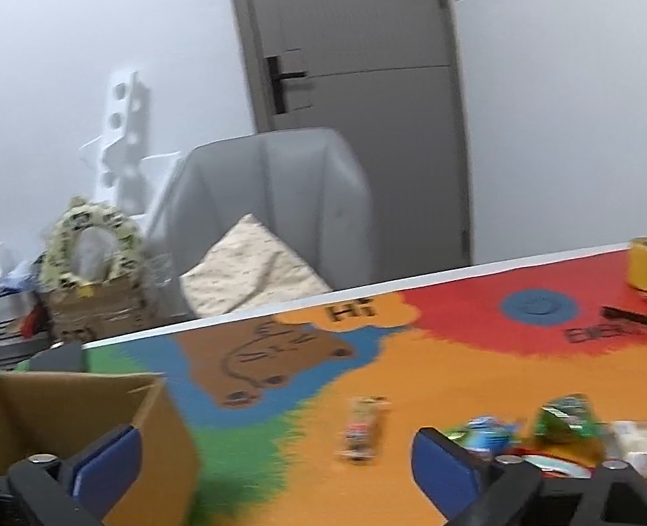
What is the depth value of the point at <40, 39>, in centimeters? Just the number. 162.7
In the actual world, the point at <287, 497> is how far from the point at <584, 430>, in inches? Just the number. 8.5
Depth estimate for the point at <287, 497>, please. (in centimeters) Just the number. 31.2
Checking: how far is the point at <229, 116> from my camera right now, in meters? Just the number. 1.886
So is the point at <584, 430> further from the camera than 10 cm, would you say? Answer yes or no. Yes
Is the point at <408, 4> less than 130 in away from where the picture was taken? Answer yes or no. Yes
